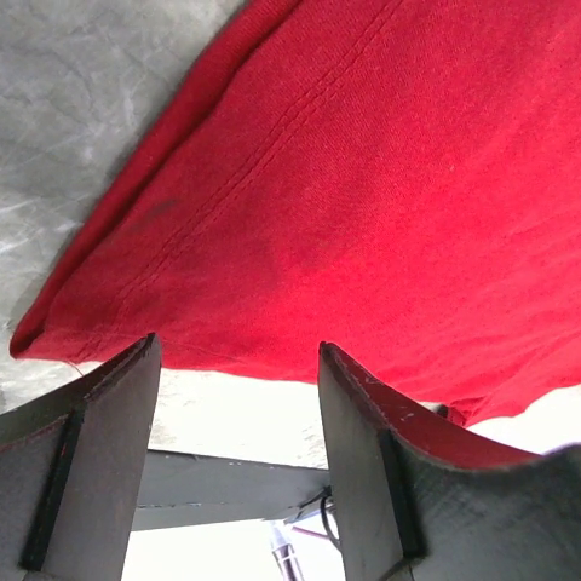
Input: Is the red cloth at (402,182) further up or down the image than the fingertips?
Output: Up.
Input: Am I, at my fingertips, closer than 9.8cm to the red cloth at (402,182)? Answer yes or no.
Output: Yes.
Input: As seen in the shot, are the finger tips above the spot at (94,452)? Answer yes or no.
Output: Yes.
